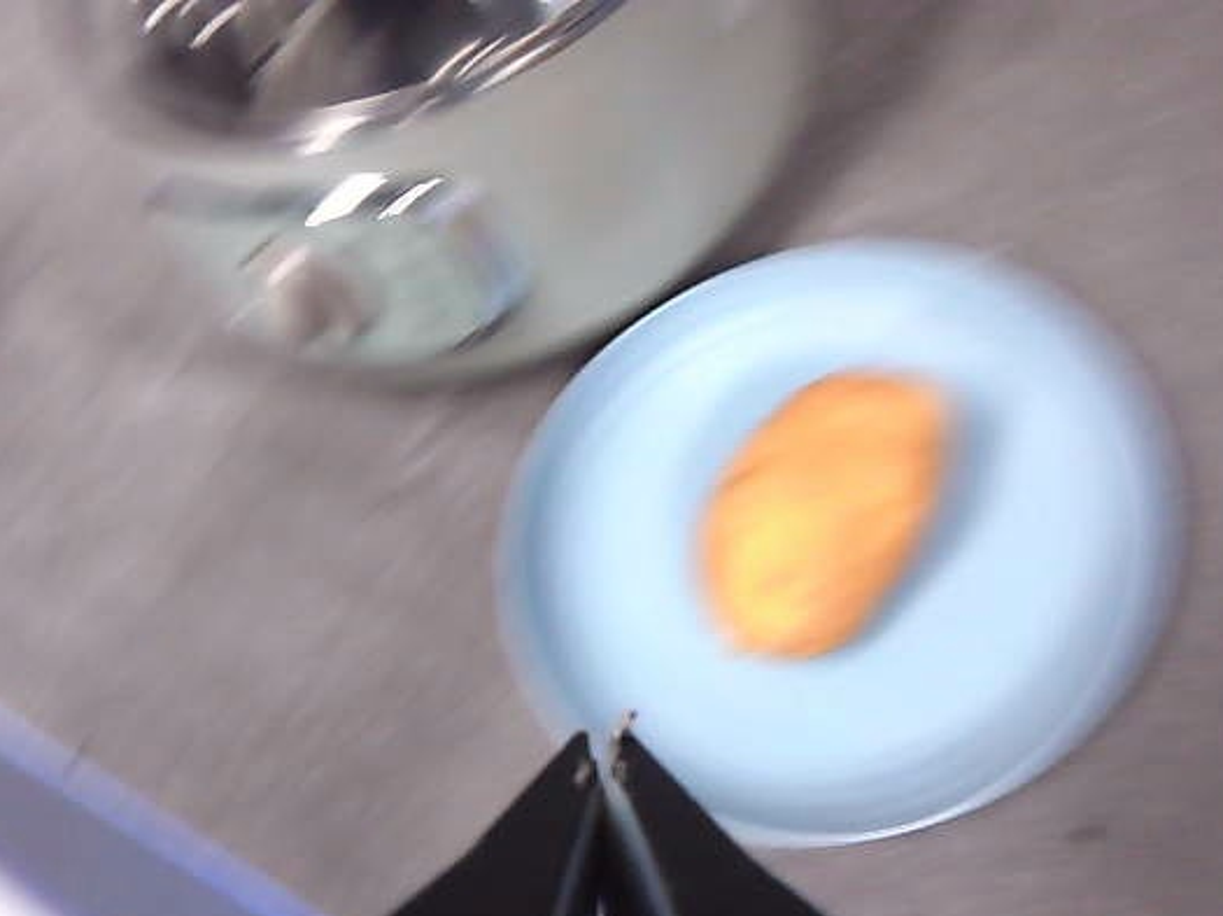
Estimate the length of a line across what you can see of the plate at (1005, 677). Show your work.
Real size ≈ 20.2 cm
Opposite edges: (573, 381), (1121, 693)
Size in pixels = √((1121 - 573)² + (693 - 381)²) = 631 px
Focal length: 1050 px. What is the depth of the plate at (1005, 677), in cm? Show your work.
Distance from the camera = focal length × real size / size in pixels = 1050 × 20.2 / 631 = 33.6 cm
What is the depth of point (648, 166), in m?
0.332
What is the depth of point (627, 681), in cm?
34.6
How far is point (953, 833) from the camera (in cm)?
30.7
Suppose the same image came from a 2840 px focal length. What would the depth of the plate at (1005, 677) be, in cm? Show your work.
Distance from the camera = focal length × real size / size in pixels = 2840 × 20.2 / 631 = 90.9 cm
